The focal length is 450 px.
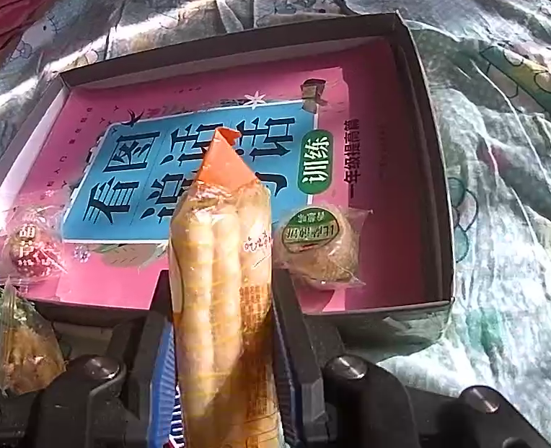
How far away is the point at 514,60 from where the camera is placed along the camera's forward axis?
249 millimetres

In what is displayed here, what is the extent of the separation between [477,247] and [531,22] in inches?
9.27

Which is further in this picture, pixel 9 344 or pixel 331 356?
pixel 9 344

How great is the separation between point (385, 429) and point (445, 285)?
0.391ft

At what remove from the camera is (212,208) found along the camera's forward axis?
10.1 centimetres

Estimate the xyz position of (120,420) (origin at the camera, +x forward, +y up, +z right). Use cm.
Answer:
(6.9, -3.5, -2.6)

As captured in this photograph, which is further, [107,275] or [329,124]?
[329,124]

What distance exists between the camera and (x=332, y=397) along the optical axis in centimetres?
7.9

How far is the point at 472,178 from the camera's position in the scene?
0.222 m

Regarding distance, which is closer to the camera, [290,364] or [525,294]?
[290,364]

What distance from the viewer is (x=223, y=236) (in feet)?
0.328

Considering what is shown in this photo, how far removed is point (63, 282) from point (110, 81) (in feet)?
0.647

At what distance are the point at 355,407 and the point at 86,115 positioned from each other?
343 mm

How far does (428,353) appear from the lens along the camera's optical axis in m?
0.179

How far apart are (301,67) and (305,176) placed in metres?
0.108

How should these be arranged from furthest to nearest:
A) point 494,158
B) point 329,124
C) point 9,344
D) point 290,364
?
point 329,124 > point 494,158 > point 9,344 > point 290,364

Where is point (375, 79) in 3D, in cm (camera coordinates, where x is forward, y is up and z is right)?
(28.0, 9.4, 6.8)

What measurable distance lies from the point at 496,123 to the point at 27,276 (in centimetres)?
29.5

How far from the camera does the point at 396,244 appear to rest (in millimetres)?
210

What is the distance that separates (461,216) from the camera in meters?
0.217

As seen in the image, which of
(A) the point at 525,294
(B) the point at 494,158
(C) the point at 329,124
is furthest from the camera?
(C) the point at 329,124

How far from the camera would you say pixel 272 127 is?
0.282 metres

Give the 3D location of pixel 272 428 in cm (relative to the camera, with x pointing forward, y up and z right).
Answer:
(11.0, -5.5, 0.0)
